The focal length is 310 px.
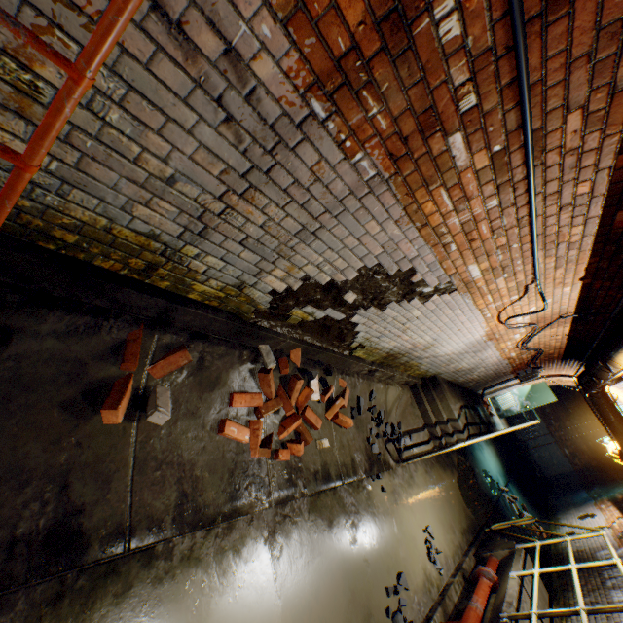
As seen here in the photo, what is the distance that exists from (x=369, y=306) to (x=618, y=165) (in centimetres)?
202

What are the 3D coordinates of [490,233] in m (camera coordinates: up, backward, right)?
(0.65, -2.57, 1.47)

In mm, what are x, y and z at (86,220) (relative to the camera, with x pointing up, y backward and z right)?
(465, -1590, -1150)

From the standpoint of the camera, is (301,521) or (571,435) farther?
(571,435)

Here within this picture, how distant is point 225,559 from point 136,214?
2.46 meters

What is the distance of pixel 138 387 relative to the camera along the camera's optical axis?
213 cm

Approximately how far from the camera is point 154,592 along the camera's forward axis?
6.20 ft

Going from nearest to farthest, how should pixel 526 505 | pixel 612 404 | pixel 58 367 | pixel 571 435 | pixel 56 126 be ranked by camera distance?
pixel 56 126 < pixel 58 367 < pixel 612 404 < pixel 526 505 < pixel 571 435

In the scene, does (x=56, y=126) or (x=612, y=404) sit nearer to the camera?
(x=56, y=126)

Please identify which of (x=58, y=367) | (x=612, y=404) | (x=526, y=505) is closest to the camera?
(x=58, y=367)

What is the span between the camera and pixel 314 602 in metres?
2.75

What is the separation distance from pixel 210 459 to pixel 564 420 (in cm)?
2066

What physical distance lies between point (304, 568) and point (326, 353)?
81.0 inches

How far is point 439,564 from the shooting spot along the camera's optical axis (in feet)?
15.6

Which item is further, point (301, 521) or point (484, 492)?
point (484, 492)

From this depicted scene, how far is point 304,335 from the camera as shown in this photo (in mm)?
3395

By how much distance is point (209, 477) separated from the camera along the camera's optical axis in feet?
7.82

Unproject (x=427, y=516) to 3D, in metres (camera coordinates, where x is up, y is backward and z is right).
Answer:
(-3.53, -5.36, 2.00)

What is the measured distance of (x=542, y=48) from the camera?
4.45 feet

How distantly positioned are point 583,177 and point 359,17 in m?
1.92

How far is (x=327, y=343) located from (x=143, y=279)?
2213mm

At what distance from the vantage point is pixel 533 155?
74.7 inches

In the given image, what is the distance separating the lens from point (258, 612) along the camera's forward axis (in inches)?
91.3
